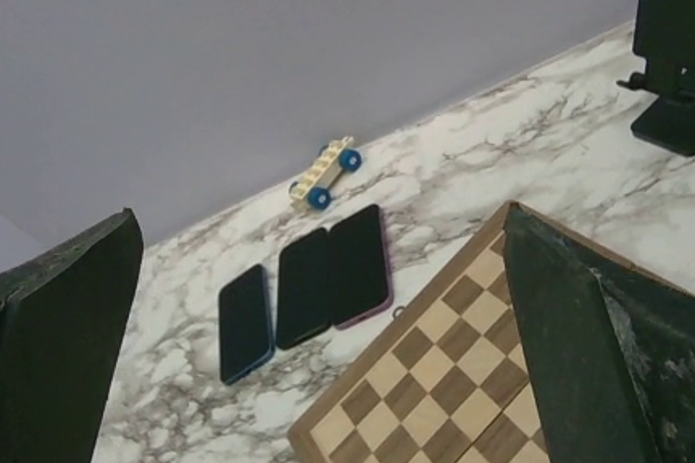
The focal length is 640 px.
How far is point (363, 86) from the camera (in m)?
0.80
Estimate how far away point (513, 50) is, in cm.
74.8
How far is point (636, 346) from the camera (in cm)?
8.3
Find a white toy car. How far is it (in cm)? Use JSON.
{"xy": [336, 158], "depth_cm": 81.3}
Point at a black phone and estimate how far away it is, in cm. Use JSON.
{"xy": [303, 318], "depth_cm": 66.4}
